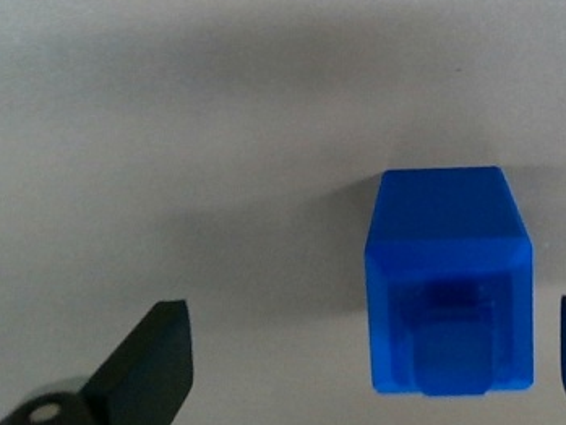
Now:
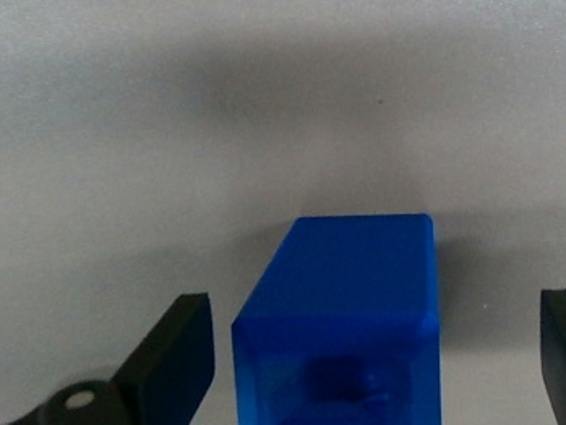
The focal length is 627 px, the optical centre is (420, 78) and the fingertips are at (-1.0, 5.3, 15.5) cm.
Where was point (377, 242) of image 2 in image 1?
[463, 188]
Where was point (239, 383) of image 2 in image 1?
[370, 296]
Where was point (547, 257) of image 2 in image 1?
out of view
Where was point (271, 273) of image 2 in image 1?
[382, 211]
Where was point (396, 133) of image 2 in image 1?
[473, 97]
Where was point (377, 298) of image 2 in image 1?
[479, 229]
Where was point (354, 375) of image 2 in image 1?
[468, 287]
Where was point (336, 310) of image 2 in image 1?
[446, 238]
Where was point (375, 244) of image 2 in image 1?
[462, 190]
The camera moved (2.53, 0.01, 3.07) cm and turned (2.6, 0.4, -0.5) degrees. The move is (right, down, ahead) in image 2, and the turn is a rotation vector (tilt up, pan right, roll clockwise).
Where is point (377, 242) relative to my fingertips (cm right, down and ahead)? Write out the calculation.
Match in image 1: (463, 188)
Lens distortion: small
Without the rotation = (463, 188) rotated by (-2.6, -0.4, 0.5) degrees = (458, 218)
Parallax in x = 458 - 377 = 81 px
Pixels from centre = 458 - 420 = 38 px
Depth = (focal length · move right - pixels from centre · move ahead) / parallax = (627 · 2.53 - 38 · 3.07) / 81 = (1586.31 - 116.66) / 81 = 1469.65 / 81 = 18.1 cm
Right of the camera = (x - centre x) · depth / focal length = (377 - 420) · 18.1 / 627 = -1.2 cm
Down from the camera = (y - centre y) · depth / focal length = (242 - 78) · 18.1 / 627 = 4.7 cm
From the fingertips = (right, down, depth) - fingertips = (-1.2, 4.7, 18.1) - (-1.0, 5.3, 15.5) = (-0.2, -0.6, 2.6) cm
Between the fingers? no
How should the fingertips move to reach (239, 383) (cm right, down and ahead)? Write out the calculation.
Match in image 1: (370, 296)
Lens distortion: small
Without the rotation = (370, 296) rotated by (-2.6, -0.4, 0.5) degrees = (363, 328)
Parallax in x = 363 - 239 = 124 px
Pixels from centre = 363 - 420 = -57 px
Depth = (focal length · move right - pixels from centre · move ahead) / parallax = (627 · 2.53 - (-57) · 3.07) / 124 = (1586.31 - (-174.99)) / 124 = 1761.3 / 124 = 14.2 cm
Right of the camera = (x - centre x) · depth / focal length = (239 - 420) · 14.2 / 627 = -4.1 cm
Down from the camera = (y - centre y) · depth / focal length = (383 - 78) · 14.2 / 627 = 6.9 cm
From the fingertips = (right, down, depth) - fingertips = (-4.1, 6.9, 14.2) - (-1.0, 5.3, 15.5) = (-3.1, 1.6, -1.3) cm
Between the fingers? maybe
